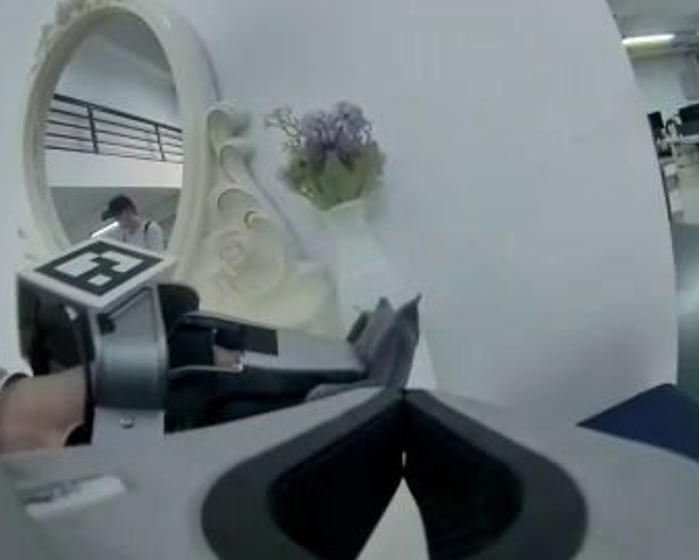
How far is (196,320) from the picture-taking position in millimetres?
154

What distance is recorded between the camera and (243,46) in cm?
44.2

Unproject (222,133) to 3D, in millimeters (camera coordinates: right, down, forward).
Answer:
(-211, -227, 461)

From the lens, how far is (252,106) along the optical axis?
473 millimetres

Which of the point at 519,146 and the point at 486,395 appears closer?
the point at 519,146

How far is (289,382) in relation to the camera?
15.0 cm

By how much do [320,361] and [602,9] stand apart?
750 mm

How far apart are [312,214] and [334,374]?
38.7cm

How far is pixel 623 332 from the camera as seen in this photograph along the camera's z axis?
48.0 centimetres

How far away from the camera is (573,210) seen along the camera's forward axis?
17.45 inches

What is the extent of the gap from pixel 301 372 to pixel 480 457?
10.0cm

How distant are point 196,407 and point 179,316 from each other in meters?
0.045

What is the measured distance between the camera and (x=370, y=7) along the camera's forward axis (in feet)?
1.305

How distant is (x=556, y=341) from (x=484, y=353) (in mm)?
144

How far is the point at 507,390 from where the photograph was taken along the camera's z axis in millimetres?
541

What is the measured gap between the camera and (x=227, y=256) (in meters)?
0.493

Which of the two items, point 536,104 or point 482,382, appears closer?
point 536,104

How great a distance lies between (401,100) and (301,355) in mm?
435

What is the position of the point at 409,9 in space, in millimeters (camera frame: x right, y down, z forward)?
(83, -443, 391)

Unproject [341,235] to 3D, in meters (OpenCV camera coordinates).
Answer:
(-0.011, -0.055, 0.388)

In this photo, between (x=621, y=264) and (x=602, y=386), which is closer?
(x=621, y=264)
